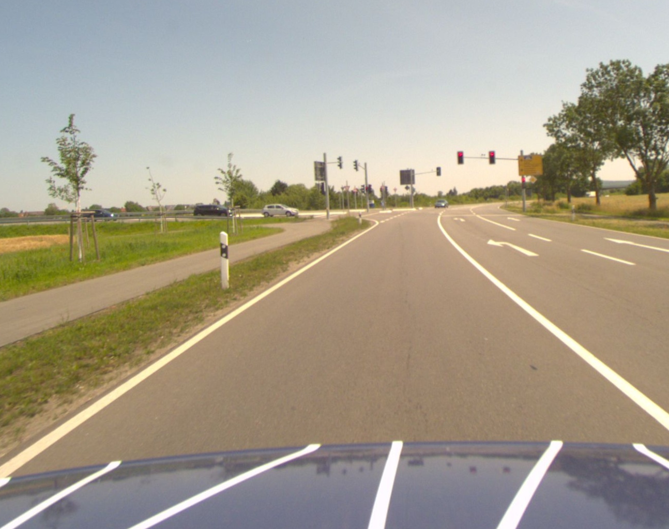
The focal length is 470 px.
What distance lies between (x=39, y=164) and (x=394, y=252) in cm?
1158

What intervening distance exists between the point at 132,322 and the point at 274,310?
2.05m

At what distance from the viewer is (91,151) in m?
16.9

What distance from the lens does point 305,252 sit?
51.9ft

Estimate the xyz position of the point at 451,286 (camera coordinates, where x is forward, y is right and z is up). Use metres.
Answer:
(8.70, 2.25, -0.40)

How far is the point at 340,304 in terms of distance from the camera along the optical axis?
7.78 m

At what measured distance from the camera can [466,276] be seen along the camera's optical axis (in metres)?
9.79

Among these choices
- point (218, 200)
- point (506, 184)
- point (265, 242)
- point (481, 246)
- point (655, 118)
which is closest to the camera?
point (481, 246)

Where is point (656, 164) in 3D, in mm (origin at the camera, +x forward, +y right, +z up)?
(33697, 25754, 7797)

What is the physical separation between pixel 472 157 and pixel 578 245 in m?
32.5

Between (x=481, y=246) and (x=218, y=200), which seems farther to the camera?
(x=218, y=200)

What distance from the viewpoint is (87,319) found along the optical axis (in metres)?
8.75

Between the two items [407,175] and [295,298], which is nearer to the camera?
[295,298]

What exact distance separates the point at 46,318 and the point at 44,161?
926cm

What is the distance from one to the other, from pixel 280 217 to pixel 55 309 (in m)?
39.1

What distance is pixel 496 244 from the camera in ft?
51.8

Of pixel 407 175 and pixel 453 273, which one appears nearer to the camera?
pixel 453 273

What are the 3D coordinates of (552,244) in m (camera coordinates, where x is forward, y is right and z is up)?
(15.27, 7.53, 0.68)

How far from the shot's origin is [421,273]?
34.7 feet

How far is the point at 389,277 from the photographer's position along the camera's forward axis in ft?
33.0

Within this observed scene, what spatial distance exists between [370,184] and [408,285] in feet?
160

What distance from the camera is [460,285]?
878cm

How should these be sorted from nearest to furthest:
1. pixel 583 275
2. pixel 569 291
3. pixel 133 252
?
pixel 569 291
pixel 583 275
pixel 133 252
